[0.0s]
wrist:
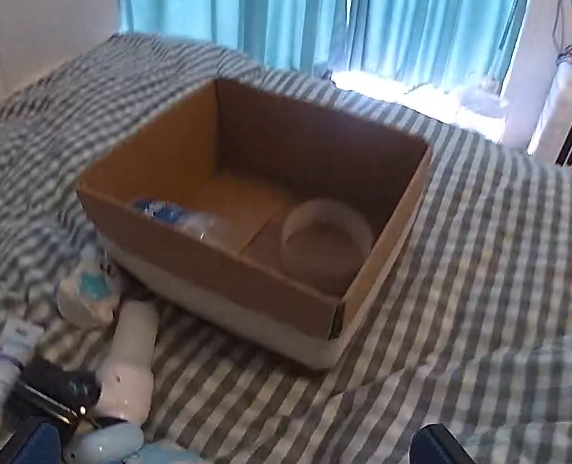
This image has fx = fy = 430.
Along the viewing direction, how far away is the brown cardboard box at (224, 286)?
27.2 centimeters
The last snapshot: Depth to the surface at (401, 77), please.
234.5 centimeters
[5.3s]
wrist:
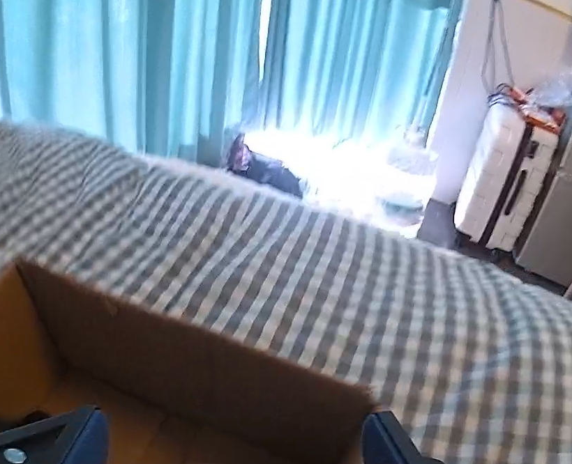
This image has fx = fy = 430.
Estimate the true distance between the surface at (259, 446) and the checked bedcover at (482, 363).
17.3 centimeters
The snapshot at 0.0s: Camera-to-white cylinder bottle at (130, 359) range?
28.1 centimeters
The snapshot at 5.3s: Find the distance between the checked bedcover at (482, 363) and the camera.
28.6 centimeters
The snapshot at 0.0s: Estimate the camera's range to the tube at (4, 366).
24.7 centimeters
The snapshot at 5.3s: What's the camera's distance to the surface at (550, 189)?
154.3 centimeters
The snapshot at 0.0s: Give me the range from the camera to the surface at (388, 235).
27.8 centimeters
